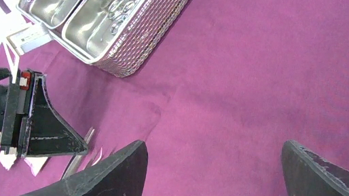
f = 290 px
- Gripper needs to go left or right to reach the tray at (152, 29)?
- left
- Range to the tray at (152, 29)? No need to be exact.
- 0.41m
